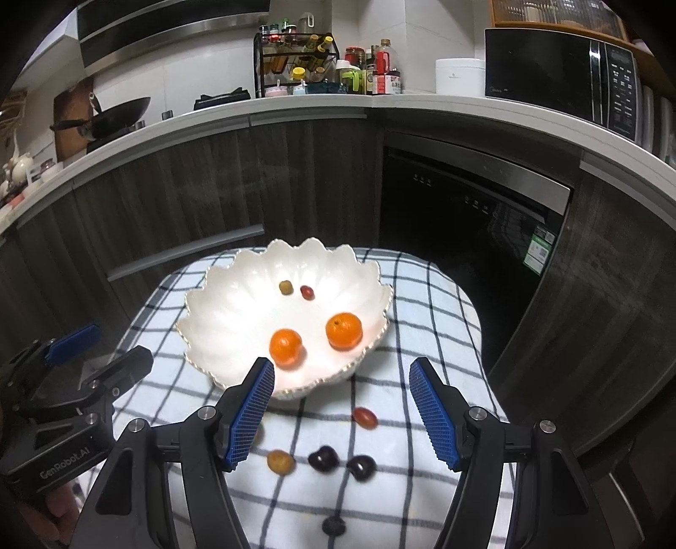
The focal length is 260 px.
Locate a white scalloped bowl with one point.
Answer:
(211, 304)

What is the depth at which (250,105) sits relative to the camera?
1.706ft

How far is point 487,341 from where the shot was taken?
565mm

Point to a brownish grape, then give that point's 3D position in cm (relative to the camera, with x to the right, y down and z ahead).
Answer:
(280,461), at (-5.7, 15.8, 19.9)

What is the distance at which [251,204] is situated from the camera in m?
0.715

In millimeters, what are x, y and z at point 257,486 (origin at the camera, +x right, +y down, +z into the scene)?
(-83, 191, 192)

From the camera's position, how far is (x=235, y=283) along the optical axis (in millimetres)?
396

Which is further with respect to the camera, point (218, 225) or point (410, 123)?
point (218, 225)

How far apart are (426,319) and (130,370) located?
0.360 meters

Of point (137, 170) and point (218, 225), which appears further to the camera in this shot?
point (218, 225)

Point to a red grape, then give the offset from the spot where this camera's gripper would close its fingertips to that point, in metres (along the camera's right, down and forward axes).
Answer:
[364,417], offset (0.023, 0.094, 0.116)

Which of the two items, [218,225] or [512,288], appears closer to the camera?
[512,288]

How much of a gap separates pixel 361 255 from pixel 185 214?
0.537m

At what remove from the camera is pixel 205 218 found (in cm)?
67.7

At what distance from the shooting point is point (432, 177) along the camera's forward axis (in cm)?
58.2

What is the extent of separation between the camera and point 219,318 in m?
0.353

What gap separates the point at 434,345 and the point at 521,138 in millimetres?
393

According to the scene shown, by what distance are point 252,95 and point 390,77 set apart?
2.173ft

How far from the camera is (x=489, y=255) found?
495 millimetres

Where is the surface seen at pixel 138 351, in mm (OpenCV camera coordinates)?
(-118, 35, 114)
